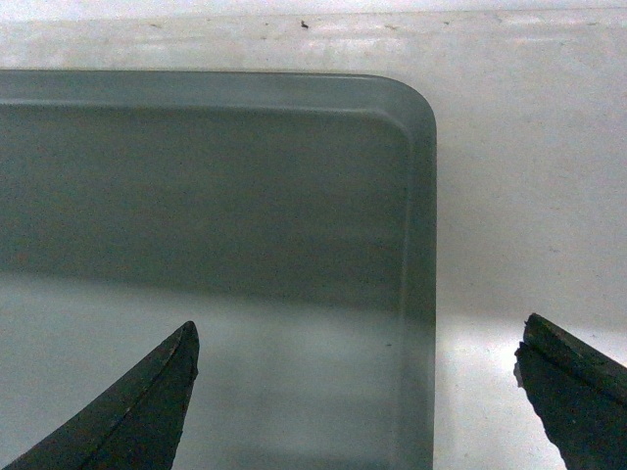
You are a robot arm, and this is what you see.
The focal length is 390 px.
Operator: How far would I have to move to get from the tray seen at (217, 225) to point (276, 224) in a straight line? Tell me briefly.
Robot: Estimated: 2.6cm.
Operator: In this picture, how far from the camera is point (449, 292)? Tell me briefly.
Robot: Depth: 14.5cm.
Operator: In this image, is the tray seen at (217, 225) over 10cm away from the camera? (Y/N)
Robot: Y
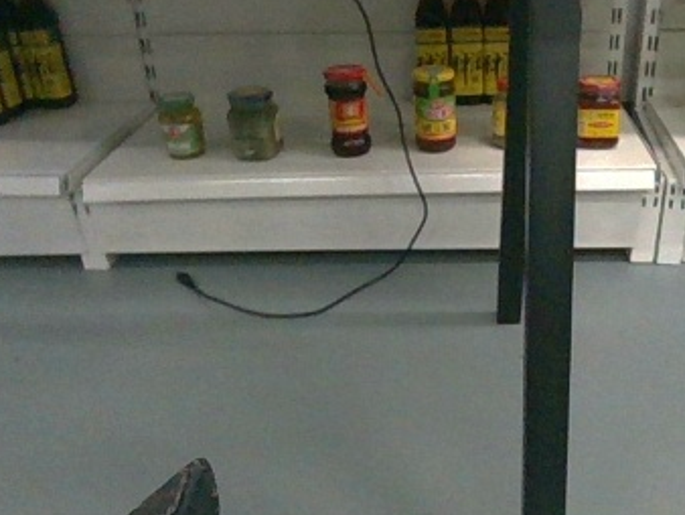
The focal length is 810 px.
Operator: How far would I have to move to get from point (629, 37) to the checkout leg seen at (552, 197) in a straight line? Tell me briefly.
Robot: Estimated: 105.6cm.
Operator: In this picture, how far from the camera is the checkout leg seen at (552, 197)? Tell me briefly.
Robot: Depth: 60.5cm.
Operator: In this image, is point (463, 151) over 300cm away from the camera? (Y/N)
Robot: N
